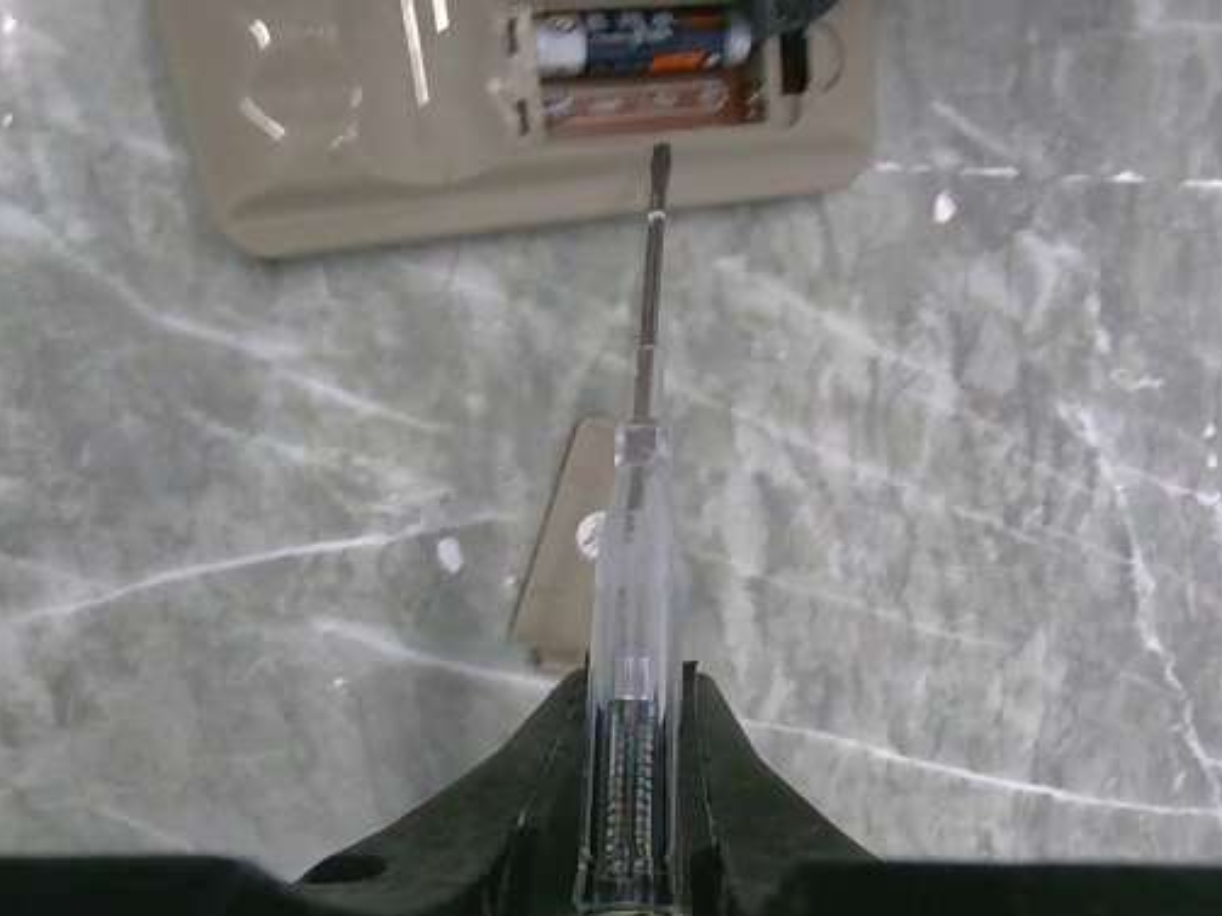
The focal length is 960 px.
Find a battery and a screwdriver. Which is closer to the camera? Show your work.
Battery: at (608, 42), depth ≈ 17.2 cm
Screwdriver: at (630, 885), depth ≈ 11.1 cm
Depths: 11.1 < 17.2
Closer to the camera: screwdriver
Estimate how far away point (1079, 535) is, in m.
0.28
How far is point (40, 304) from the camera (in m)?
0.17
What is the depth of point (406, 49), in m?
0.18
